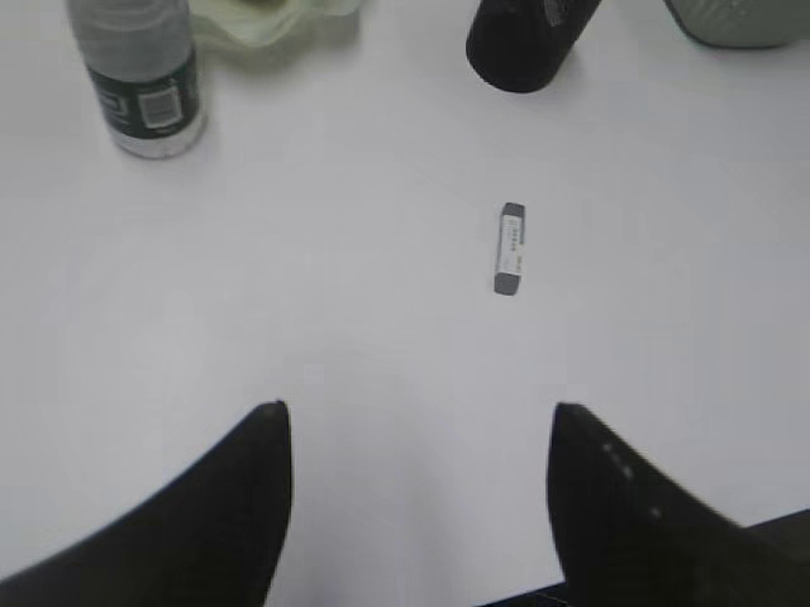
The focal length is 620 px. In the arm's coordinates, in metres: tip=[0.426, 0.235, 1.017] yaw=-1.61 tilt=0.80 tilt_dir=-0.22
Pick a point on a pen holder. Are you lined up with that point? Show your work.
Pen holder: pixel (527, 44)
Spot straight below the gripper: (326, 520)
Error right in the picture ~ 0.120 m
Error up in the picture ~ 0.319 m
Picture right, in the arm's axes = (cos(yaw), sin(yaw)) = (cos(-1.61), sin(-1.61)) = (-0.039, -0.999)
Picture up, in the arm's axes = (-sin(yaw), cos(yaw)) = (0.999, -0.039)
Move = error right * picture right + error up * picture up = 0.120 * (-0.039, -0.999) + 0.319 * (0.999, -0.039) = (0.314, -0.132) m
New position = tip + move = (0.426, 0.235) + (0.314, -0.132) = (0.740, 0.103) m
Distance to move = sqrt(0.314**2 + (-0.132)**2) = 0.341 m
Lined up (within 0.02 m)? 0.341 >= 0.02, so no
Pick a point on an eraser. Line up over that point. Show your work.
Eraser: pixel (510, 248)
Spot straight below the gripper: (326, 520)
Error right in the picture ~ 0.112 m
Error up in the picture ~ 0.174 m
Picture right, in the arm's axes = (cos(yaw), sin(yaw)) = (cos(-1.61), sin(-1.61)) = (-0.039, -0.999)
Picture up, in the arm's axes = (-sin(yaw), cos(yaw)) = (0.999, -0.039)
Move = error right * picture right + error up * picture up = 0.112 * (-0.039, -0.999) + 0.174 * (0.999, -0.039) = (0.169, -0.119) m
New position = tip + move = (0.426, 0.235) + (0.169, -0.119) = (0.595, 0.116) m
Distance to move = sqrt(0.169**2 + (-0.119)**2) = 0.207 m
Lined up before moving (within 0.02 m)? 0.207 >= 0.02, so no
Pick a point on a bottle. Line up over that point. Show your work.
Bottle: pixel (139, 68)
Spot straight below the gripper: (326, 520)
Error right in the picture ~ -0.115 m
Error up in the picture ~ 0.211 m
Picture right, in the arm's axes = (cos(yaw), sin(yaw)) = (cos(-1.61), sin(-1.61)) = (-0.039, -0.999)
Picture up, in the arm's axes = (-sin(yaw), cos(yaw)) = (0.999, -0.039)
Move = error right * picture right + error up * picture up = -0.115 * (-0.039, -0.999) + 0.211 * (0.999, -0.039) = (0.215, 0.107) m
New position = tip + move = (0.426, 0.235) + (0.215, 0.107) = (0.641, 0.342) m
Distance to move = sqrt(0.215**2 + 0.107**2) = 0.240 m
Lined up before moving (within 0.02 m)? 0.240 >= 0.02, so no
